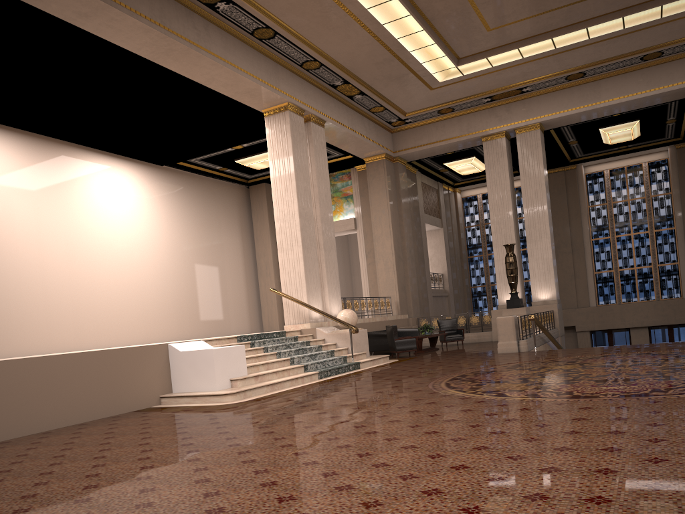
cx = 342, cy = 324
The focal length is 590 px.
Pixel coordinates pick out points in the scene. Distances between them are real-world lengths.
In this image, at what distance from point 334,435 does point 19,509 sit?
8.37ft

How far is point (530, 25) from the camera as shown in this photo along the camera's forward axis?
13.6 m

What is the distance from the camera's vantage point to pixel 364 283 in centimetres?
2048

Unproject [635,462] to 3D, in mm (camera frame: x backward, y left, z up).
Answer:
(-3559, -1767, -830)

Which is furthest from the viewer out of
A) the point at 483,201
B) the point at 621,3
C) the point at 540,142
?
the point at 483,201

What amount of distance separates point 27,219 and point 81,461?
35.2 feet

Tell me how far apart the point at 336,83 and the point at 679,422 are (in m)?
13.2

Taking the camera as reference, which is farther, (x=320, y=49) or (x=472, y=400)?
(x=320, y=49)

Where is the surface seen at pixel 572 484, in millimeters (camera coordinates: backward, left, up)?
(-3249, -1271, -879)

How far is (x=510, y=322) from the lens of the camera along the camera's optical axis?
13.0 metres

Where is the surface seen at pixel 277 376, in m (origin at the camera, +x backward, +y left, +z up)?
(-10.44, 1.16, -0.92)

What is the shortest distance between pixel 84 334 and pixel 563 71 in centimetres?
1461

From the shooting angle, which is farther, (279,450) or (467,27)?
(467,27)

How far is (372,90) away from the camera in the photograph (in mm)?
16132

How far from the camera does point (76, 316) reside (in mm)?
14940

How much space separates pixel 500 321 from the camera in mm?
13087

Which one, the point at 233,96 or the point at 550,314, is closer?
the point at 233,96

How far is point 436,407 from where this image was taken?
21.0ft

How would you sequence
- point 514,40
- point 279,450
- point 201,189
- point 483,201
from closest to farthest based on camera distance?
point 279,450 → point 514,40 → point 201,189 → point 483,201

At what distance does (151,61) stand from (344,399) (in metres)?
7.88

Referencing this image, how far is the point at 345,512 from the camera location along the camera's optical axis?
3143 mm

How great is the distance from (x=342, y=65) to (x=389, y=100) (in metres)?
2.94

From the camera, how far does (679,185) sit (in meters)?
21.7
